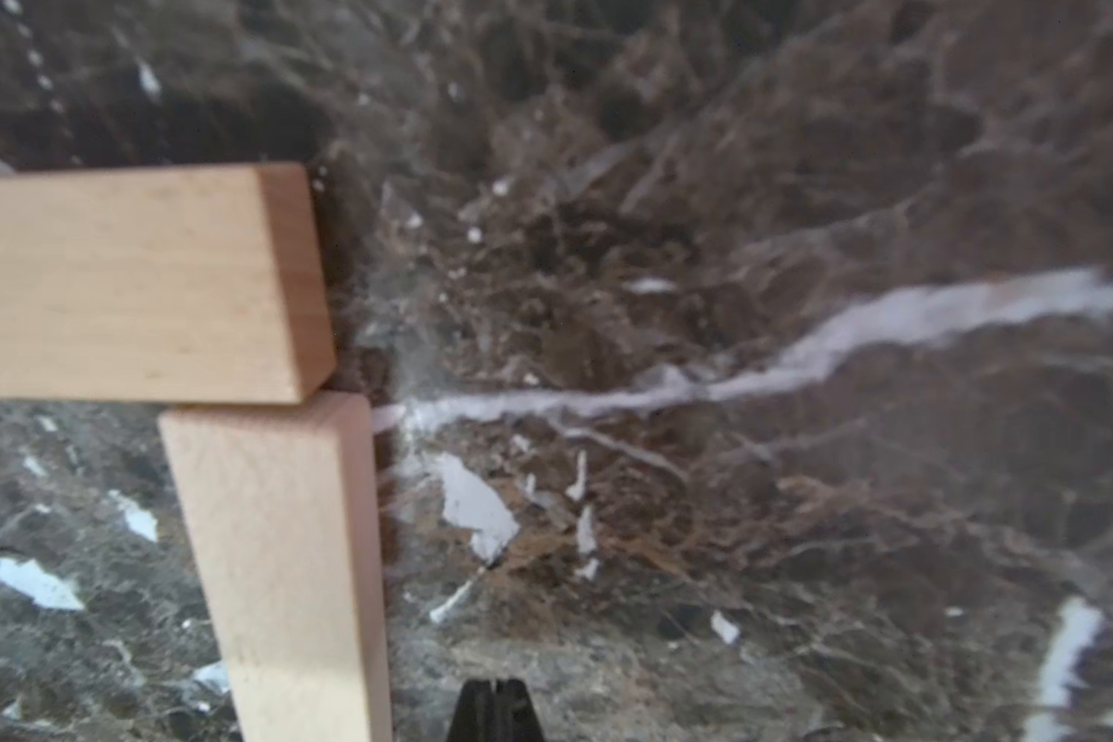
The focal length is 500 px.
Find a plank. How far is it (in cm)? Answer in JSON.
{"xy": [110, 283], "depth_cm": 6.8}
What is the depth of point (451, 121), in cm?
6.8
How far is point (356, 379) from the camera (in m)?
0.086
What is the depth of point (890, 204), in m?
0.066
